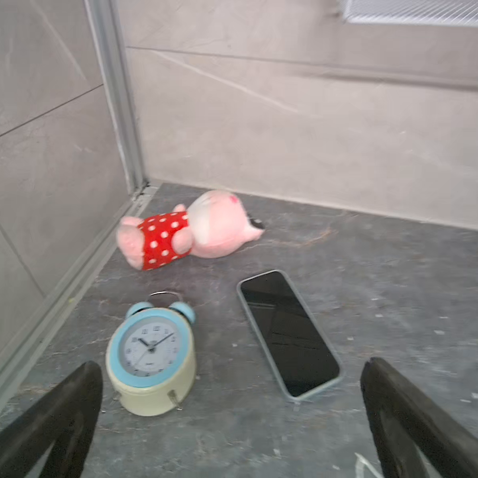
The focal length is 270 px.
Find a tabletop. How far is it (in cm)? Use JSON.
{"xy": [451, 289], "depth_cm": 39.2}
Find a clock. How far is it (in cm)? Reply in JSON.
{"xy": [151, 351], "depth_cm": 25.7}
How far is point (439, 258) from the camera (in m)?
0.437
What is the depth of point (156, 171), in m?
0.593
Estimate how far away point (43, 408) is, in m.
0.069
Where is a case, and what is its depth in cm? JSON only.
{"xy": [312, 391], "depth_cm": 27.6}
